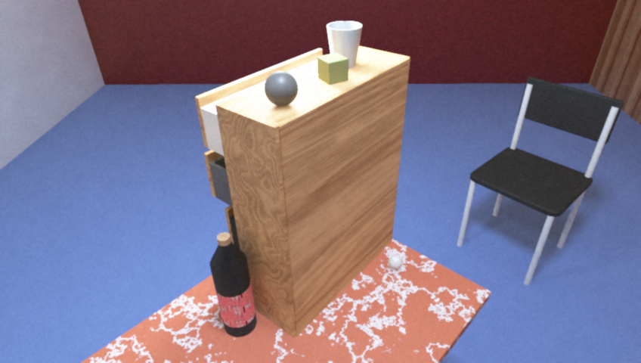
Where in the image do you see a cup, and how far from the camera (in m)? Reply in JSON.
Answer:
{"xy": [345, 39], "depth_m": 0.961}

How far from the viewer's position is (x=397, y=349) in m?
1.077

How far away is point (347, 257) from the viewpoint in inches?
46.70

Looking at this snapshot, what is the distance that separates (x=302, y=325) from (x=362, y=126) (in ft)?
1.771

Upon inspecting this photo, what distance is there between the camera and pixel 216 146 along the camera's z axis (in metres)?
0.982

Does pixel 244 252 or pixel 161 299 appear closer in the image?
pixel 244 252

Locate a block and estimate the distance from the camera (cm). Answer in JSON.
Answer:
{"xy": [332, 69], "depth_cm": 91.3}

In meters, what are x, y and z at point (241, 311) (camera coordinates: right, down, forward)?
(-0.198, 0.327, 1.068)

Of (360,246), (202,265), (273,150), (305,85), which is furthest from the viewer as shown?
(202,265)

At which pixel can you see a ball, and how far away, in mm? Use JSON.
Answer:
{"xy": [281, 88], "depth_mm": 799}

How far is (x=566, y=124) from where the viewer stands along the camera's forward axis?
6.688 ft

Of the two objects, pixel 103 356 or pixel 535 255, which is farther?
pixel 535 255

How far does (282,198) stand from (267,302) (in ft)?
1.270

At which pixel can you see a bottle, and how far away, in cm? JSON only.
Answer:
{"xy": [233, 287], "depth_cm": 101.3}

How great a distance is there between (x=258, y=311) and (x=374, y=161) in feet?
1.721

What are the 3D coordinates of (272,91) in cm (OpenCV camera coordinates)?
(-9.1, -16.9, 80.4)

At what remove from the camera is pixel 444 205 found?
8.666ft

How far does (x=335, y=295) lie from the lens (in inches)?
47.68

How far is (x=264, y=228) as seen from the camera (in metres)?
0.953

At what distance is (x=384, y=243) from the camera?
53.83 inches

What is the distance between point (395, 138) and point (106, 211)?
7.130ft
